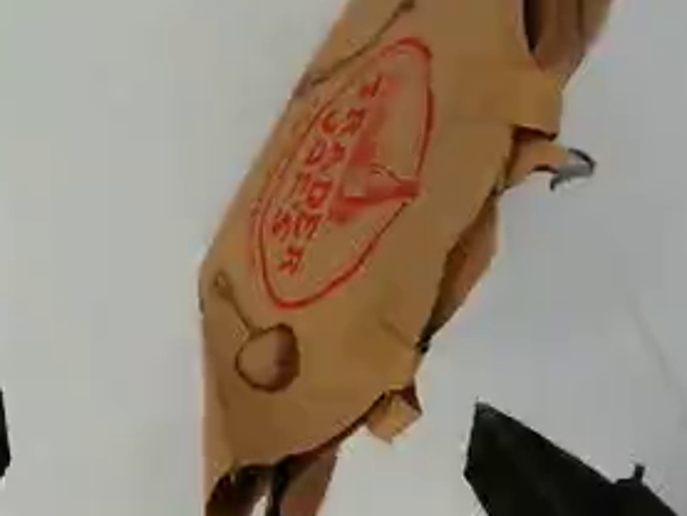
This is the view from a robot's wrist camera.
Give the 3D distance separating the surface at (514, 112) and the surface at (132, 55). approx 42.7 centimetres
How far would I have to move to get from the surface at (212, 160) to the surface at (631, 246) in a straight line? Just about 38.4 centimetres.
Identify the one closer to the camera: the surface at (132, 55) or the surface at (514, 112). It's the surface at (514, 112).
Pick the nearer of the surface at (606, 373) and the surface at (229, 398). The surface at (229, 398) is closest.
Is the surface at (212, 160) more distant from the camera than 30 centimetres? Yes
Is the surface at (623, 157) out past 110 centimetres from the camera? No
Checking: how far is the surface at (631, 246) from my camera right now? That's 57.4 centimetres.
